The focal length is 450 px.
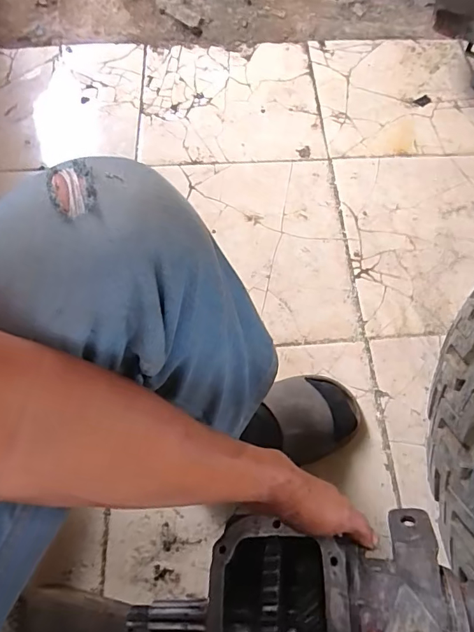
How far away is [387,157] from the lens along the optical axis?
888 mm

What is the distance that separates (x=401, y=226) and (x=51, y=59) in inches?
35.21

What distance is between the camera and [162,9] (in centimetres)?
109.0

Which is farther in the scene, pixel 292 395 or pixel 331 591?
pixel 292 395

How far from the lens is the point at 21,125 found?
0.945 m

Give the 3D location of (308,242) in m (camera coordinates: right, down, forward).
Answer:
(0.139, -0.144, 0.817)

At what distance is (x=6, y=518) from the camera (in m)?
0.339

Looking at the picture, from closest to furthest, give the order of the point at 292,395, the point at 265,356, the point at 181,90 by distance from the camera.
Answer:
the point at 265,356 → the point at 292,395 → the point at 181,90

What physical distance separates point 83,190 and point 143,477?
7.33 inches

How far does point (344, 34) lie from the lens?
3.382ft

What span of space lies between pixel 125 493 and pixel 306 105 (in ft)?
2.943

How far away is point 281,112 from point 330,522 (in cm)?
83.9

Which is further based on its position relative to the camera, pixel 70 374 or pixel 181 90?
pixel 181 90

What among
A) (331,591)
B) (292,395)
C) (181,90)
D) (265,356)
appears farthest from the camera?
(181,90)

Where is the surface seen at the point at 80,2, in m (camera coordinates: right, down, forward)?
(-0.415, -0.848, 1.144)

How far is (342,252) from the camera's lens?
2.641 ft

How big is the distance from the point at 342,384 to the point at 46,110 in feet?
2.806

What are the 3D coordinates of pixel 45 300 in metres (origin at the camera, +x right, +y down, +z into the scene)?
(-0.109, -0.012, 0.269)

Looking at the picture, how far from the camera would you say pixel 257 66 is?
3.305 ft

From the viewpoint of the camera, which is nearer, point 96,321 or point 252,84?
point 96,321

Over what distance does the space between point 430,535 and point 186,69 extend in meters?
1.029

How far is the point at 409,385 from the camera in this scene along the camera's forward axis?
0.703 meters

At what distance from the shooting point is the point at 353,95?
94.7 cm
